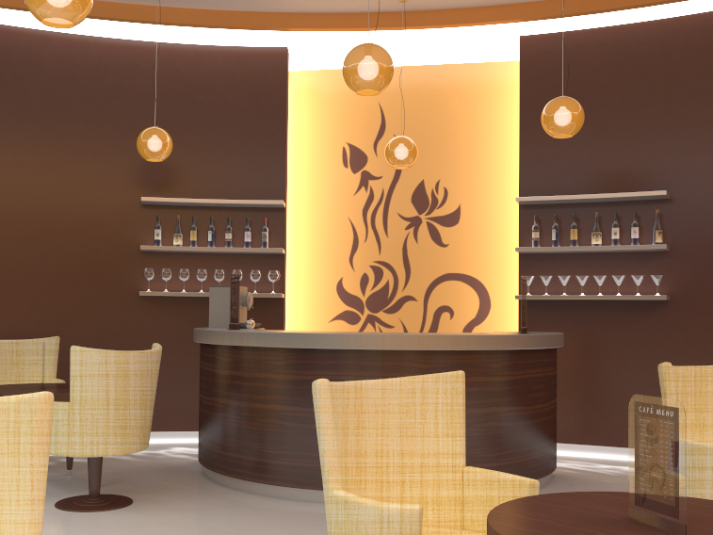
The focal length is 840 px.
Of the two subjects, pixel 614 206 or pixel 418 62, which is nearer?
pixel 614 206

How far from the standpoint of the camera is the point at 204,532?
4.59 m

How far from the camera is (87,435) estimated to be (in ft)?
16.2

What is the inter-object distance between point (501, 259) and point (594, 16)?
242 centimetres

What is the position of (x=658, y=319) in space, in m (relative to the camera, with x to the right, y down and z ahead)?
(2.58, 0.45, 7.18)

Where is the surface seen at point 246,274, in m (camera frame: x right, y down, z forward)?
(-1.06, 0.07, 7.98)

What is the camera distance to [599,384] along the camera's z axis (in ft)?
24.1

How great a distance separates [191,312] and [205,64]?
2.38m

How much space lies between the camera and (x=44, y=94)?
7.63 m

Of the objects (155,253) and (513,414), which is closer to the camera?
(513,414)

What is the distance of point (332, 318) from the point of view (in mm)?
8675

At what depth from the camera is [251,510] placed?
514cm

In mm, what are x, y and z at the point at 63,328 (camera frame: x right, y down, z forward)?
(-2685, 557, 7581)

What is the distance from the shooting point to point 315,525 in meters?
4.79

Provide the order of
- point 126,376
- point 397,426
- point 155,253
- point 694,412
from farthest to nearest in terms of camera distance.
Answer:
point 155,253 > point 126,376 > point 694,412 > point 397,426

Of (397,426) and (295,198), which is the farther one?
(295,198)

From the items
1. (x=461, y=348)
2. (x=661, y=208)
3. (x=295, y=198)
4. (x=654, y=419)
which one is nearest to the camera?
(x=654, y=419)

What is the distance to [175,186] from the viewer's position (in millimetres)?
7935

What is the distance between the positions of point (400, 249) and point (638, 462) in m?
6.42

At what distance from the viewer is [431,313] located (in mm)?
8508

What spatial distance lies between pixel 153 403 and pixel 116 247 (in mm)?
2862

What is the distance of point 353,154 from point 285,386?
12.6ft

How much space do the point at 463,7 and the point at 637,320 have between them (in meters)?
3.17
